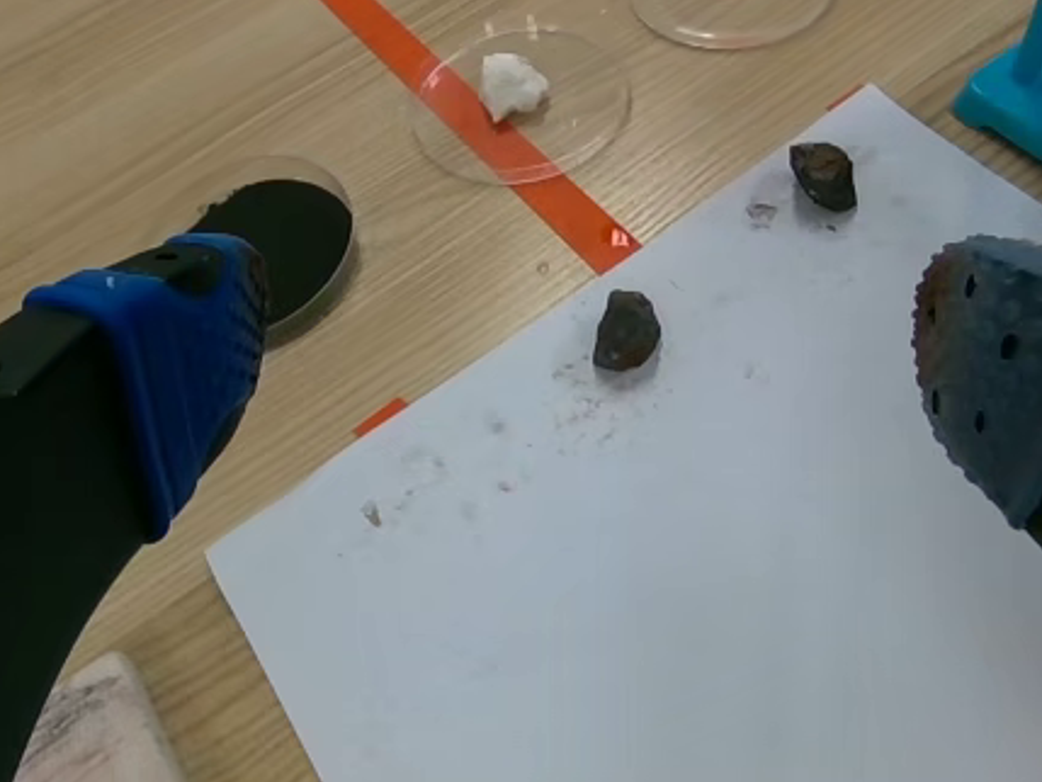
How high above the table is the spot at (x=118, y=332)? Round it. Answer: 21 centimeters
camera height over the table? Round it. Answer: 28 centimeters
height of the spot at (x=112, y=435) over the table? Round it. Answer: 20 centimeters
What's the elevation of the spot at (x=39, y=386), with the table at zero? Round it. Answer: 21 centimeters
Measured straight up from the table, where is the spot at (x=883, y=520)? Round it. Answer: 0 centimeters
